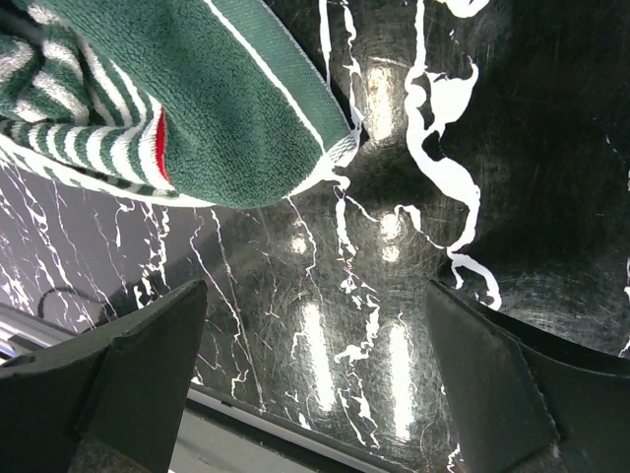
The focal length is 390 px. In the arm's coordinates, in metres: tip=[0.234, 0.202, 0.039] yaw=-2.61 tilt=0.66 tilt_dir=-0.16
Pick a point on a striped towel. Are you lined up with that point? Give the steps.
Striped towel: at (167, 102)
Spot straight below the gripper: (349, 257)
Error right in the image ~ -0.065 m
Error up in the image ~ 0.066 m
Image right, in the arm's axes = (cos(yaw), sin(yaw)) = (cos(-2.61), sin(-2.61)) = (-0.862, -0.507)
Image up, in the arm's axes = (-sin(yaw), cos(yaw)) = (0.507, -0.862)
Move = error right * image right + error up * image up = -0.065 * (-0.862, -0.507) + 0.066 * (0.507, -0.862) = (0.089, -0.024) m
Goal = tip + move = (0.234, 0.202) + (0.089, -0.024) = (0.323, 0.178) m
Length of the move = sqrt(0.089**2 + (-0.024)**2) = 0.092 m
Lined up (within 0.02 m)? 0.092 >= 0.02, so no
